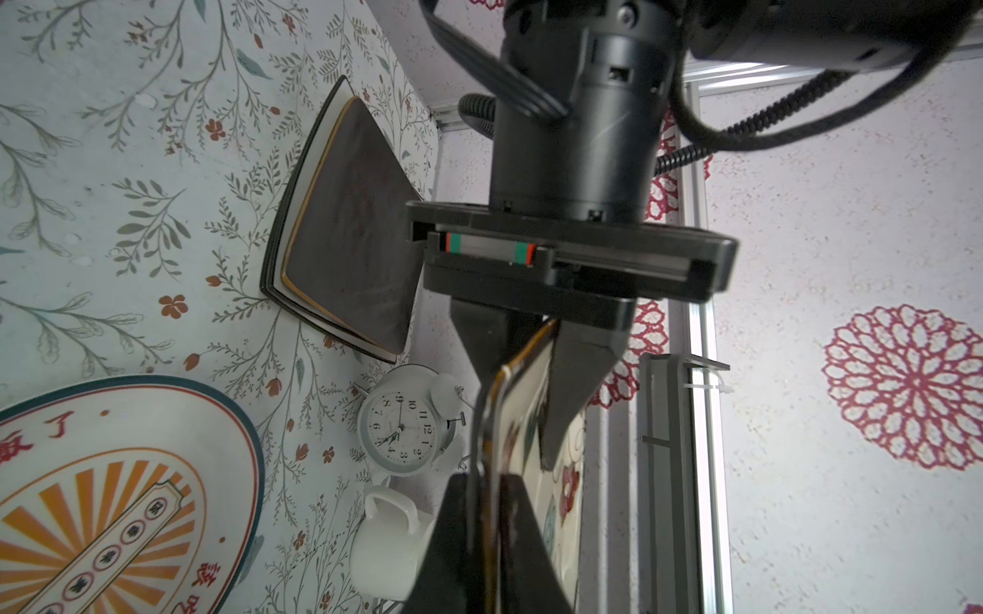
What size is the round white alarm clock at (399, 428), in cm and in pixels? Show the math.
Physical size ~ 13.4 cm
Edges: (373, 460), (446, 375)
Apparent size = sqrt((446 - 373)**2 + (460 - 375)**2) = 112 px
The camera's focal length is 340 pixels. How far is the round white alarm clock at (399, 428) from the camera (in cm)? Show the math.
Distance from the camera = focal length * physical size / apparent size = 340 * 13.4 / 112 = 40.7 cm
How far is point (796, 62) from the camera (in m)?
0.104
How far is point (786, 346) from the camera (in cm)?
44.0
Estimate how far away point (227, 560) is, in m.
0.245
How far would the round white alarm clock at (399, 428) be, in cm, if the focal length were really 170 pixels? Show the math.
Distance from the camera = focal length * physical size / apparent size = 170 * 13.4 / 112 = 20.3 cm
